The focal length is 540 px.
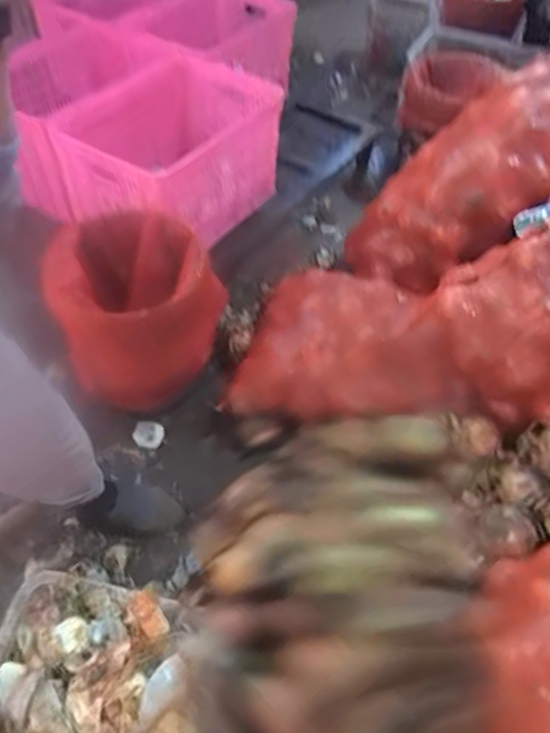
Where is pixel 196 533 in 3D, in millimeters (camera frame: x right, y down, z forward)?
(-158, 334, 1067)

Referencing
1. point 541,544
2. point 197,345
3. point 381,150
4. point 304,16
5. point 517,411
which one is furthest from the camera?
point 304,16

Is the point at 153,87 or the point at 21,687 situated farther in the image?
the point at 153,87

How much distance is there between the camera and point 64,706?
61.6 centimetres

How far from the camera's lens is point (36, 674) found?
67.2 cm

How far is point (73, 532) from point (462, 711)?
743mm

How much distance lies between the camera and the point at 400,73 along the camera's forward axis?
6.392 feet

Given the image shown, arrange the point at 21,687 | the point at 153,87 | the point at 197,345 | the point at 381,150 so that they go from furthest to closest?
the point at 381,150
the point at 153,87
the point at 197,345
the point at 21,687

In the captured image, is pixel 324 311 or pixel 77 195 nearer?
pixel 324 311

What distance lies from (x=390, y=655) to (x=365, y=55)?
85.00 inches

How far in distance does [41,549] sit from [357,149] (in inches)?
58.29

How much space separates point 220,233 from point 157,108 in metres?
0.53

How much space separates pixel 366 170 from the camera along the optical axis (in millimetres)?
1868

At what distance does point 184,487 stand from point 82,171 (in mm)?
745

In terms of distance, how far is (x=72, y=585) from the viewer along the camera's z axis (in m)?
0.73

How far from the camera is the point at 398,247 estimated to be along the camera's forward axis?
1.33m

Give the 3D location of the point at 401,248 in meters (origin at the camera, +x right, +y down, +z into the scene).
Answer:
(0.305, -0.284, 1.323)

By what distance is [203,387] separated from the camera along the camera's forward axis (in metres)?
1.17

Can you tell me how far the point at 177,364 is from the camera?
115.1 centimetres

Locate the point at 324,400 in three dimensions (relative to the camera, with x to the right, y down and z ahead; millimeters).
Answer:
(101, 71, 1106)

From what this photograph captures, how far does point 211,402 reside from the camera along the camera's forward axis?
1183mm

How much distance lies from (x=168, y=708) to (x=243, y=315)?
0.97 metres

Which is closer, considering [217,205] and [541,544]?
[541,544]
